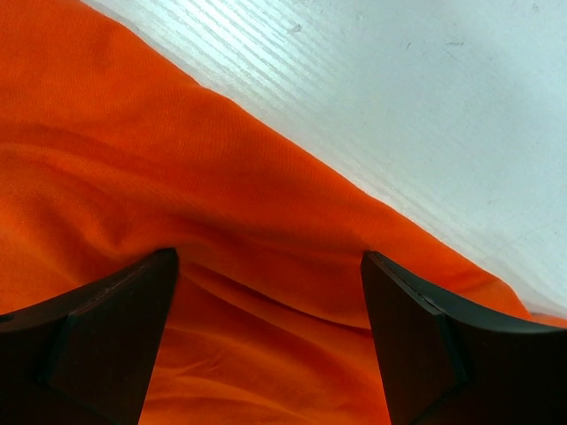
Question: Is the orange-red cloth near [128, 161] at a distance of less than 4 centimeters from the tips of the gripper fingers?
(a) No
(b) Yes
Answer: a

